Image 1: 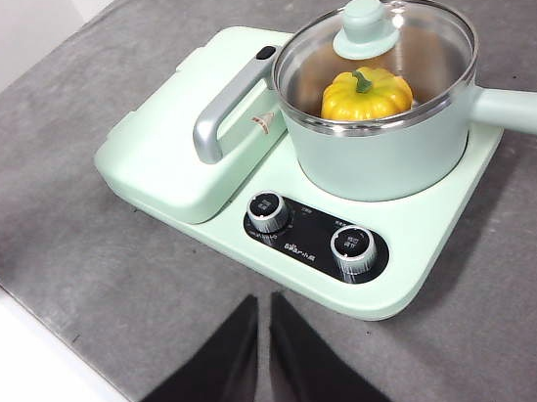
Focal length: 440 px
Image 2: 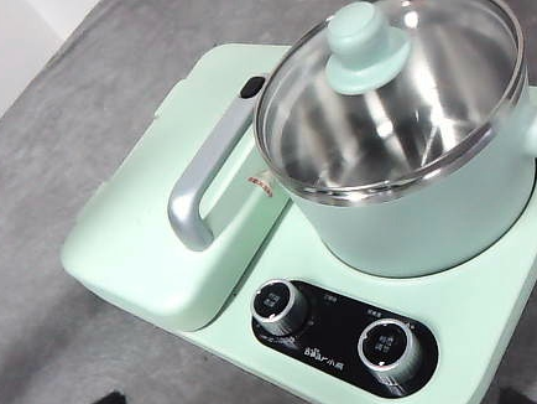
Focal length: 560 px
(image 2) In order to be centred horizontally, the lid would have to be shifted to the left.
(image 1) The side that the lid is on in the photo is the right.
